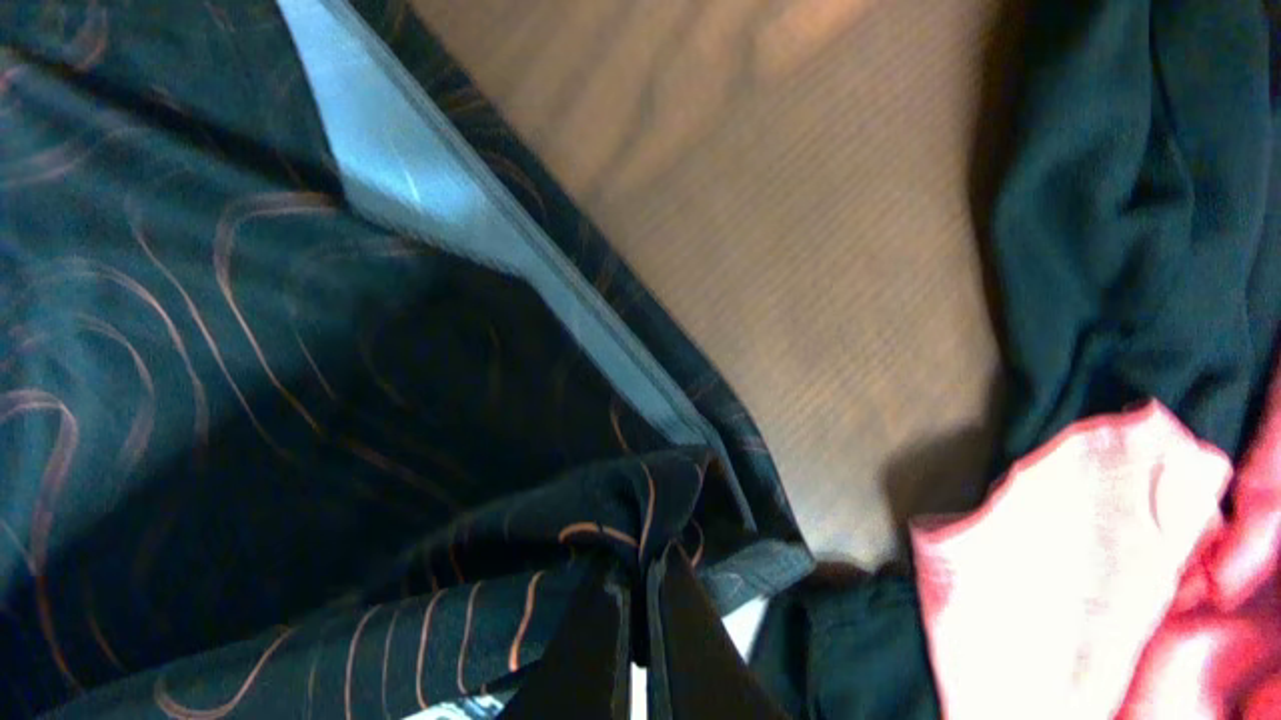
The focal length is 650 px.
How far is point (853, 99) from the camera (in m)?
0.229
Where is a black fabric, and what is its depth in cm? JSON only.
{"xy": [331, 457], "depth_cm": 21.4}
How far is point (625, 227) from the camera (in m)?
0.222
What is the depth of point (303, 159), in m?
0.202
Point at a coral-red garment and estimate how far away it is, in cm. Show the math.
Position in the image: (1047, 571)
Edge pixels: (921, 600), (1193, 548)
Size in pixels = √((1193 − 921)² + (600 − 548)²) = 277 px
True size ≈ 10.2 cm
Depth = focal length × true size ÷ size in pixels = 650 × 10.2 ÷ 277 = 23.9 cm
